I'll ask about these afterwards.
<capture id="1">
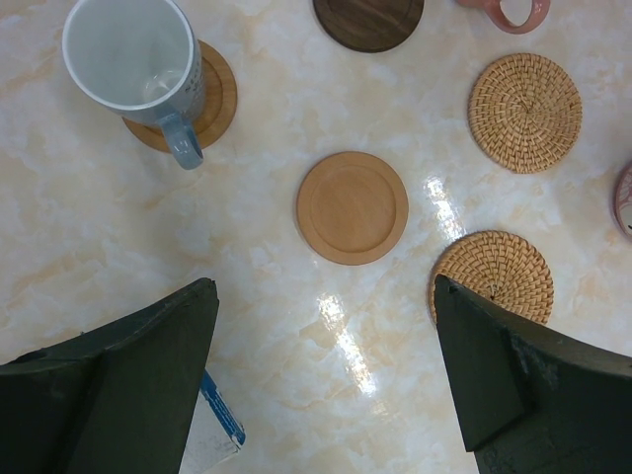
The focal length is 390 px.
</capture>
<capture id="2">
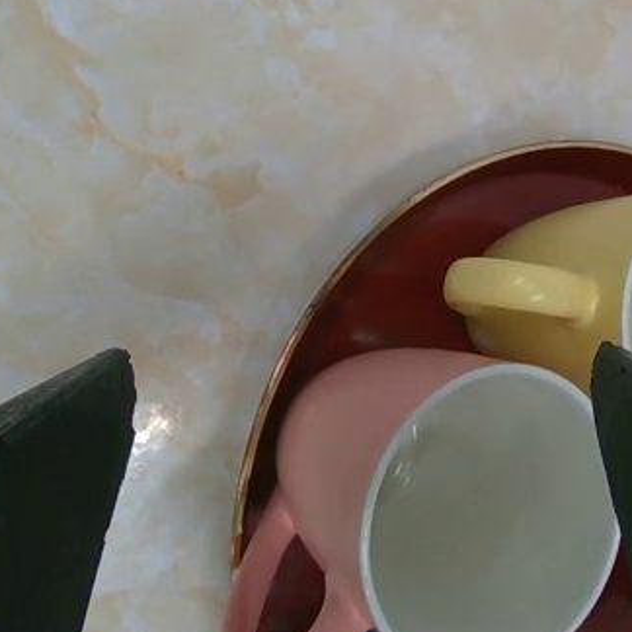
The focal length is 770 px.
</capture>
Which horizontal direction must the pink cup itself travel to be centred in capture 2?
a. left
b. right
a
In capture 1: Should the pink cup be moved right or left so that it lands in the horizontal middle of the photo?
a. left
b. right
a
